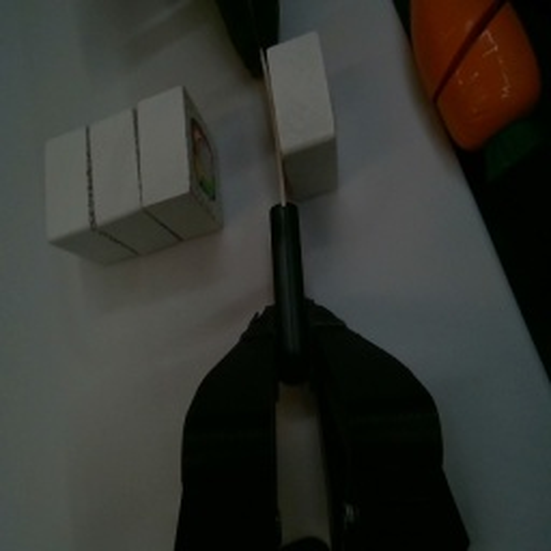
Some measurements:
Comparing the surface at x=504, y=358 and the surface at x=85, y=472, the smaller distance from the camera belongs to the surface at x=504, y=358.
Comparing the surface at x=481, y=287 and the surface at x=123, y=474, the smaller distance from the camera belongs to the surface at x=481, y=287.
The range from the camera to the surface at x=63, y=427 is 164 millimetres.
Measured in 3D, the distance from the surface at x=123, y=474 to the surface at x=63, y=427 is 38 millimetres.
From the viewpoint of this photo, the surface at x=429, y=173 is 143 millimetres away.
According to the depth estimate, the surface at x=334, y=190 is 152 millimetres from the camera.
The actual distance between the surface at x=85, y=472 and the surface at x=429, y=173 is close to 187 millimetres.
